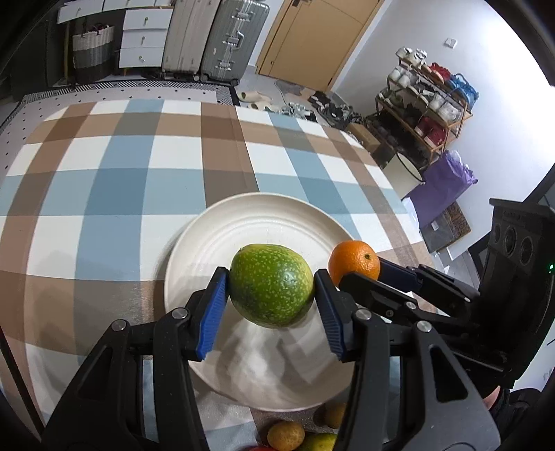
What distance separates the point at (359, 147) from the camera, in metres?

0.464

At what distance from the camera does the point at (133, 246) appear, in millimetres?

158

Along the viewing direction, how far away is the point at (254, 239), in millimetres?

201

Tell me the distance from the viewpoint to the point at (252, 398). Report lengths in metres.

0.108

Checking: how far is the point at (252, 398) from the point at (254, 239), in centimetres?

14.0

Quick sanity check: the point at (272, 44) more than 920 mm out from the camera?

yep

